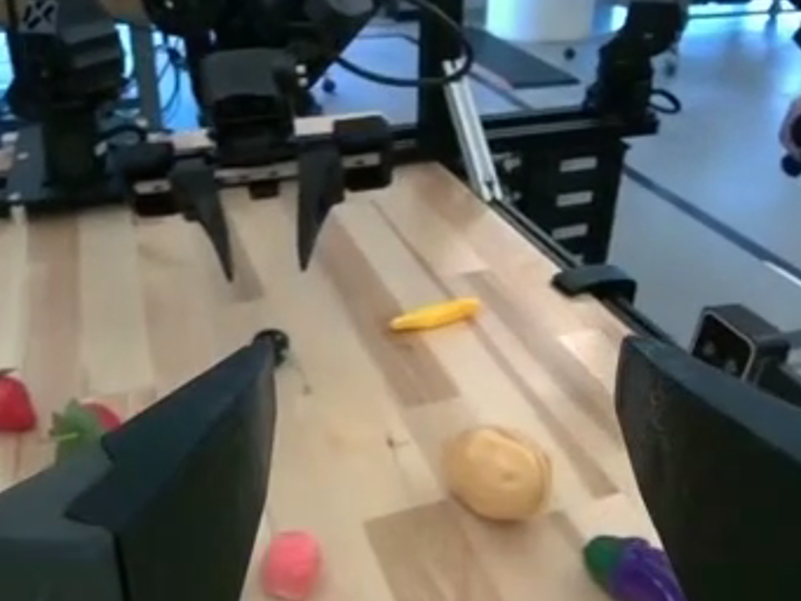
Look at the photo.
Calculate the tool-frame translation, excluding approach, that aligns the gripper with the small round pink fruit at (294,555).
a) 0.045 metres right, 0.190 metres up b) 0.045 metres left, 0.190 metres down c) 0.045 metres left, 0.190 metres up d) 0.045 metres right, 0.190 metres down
b)
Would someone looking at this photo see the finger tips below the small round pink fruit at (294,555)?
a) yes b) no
b)
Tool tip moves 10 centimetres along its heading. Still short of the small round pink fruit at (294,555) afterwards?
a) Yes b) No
a)
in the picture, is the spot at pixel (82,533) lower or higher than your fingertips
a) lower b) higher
a)
